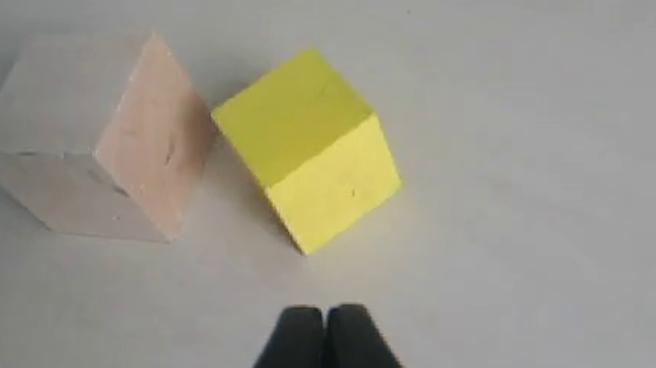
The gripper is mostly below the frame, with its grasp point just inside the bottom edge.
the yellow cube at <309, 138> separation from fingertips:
21.1 centimeters
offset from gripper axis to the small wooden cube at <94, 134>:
10.1 centimeters to the left and 3.8 centimeters down
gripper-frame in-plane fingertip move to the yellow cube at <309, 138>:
0.2 centimeters to the left and 3.4 centimeters down
